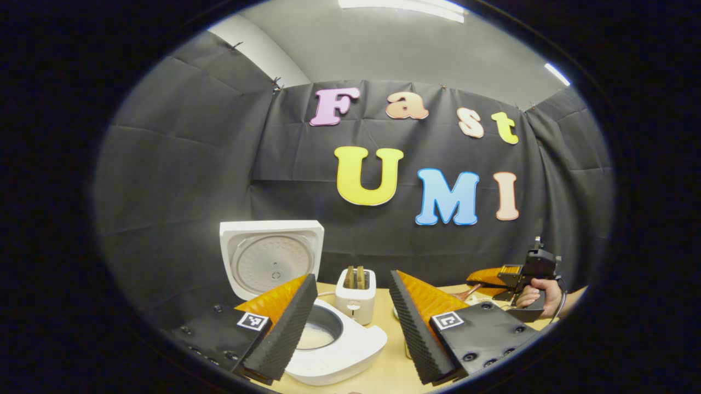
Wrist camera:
Operator: How much distance lies between the spot at pixel (411, 71) and the white toaster at pixel (356, 287), point to point, in inches? Answer in JSON.
Robot: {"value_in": 105.0}
Operator: Out of the spot at pixel (411, 71) and the white toaster at pixel (356, 287), which is closer in? Answer in JSON.
Robot: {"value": "white toaster at pixel (356, 287)"}
Operator: Tell me if the spot at pixel (354, 215) is beyond 50 inches from the camera. Answer in JSON.
Robot: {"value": false}
Operator: The spot at pixel (222, 266): less than 14 inches from camera? Answer in JSON.
Robot: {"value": false}
Operator: Along the camera's depth axis, how much farther is the spot at pixel (369, 74) than the spot at pixel (490, 260), in inches? Answer in JSON.
Robot: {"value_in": 47.0}
Operator: How far does the spot at pixel (306, 243) lie from the point of view of this shot, in inches? Answer in JSON.
Robot: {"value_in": 16.6}
Operator: Could you tell me how far apart the spot at pixel (369, 74) and the spot at pixel (222, 266) really are, in inches? Answer in JSON.
Robot: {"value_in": 115.0}
